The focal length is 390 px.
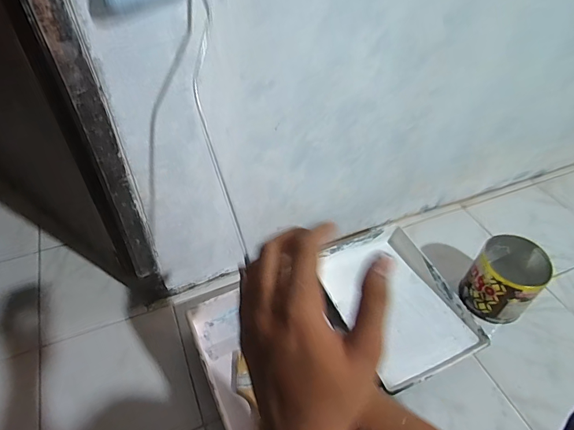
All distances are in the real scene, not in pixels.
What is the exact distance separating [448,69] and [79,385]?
1084 mm

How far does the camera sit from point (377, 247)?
1.078 meters

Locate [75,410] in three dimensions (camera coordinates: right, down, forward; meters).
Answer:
(-0.446, 0.414, 0.798)

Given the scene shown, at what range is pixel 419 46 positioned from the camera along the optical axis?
31.40 inches

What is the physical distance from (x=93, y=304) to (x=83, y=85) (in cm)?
62.4

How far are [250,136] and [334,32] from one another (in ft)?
0.782

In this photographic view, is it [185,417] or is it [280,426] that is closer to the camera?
[280,426]

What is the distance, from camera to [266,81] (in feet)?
2.293

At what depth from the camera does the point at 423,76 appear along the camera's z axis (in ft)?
2.839

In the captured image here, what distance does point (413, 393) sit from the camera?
0.835 meters

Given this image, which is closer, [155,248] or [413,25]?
[413,25]

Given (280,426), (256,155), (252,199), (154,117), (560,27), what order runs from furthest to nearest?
(560,27)
(252,199)
(256,155)
(154,117)
(280,426)

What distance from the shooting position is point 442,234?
119.7 cm

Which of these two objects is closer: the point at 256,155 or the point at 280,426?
the point at 280,426

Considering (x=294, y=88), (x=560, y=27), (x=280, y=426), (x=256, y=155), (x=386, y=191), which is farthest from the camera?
(x=560, y=27)

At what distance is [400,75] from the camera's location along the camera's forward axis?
832 millimetres

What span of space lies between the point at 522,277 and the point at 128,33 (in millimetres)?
1026

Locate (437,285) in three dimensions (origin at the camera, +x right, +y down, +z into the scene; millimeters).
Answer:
(389, 183, 996)

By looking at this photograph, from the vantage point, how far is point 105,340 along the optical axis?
3.002 feet

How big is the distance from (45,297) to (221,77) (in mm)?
768

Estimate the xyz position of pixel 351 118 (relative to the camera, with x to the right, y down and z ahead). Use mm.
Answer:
(141, -212, 861)

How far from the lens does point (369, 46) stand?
73.5cm

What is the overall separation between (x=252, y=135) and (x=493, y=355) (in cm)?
77.6
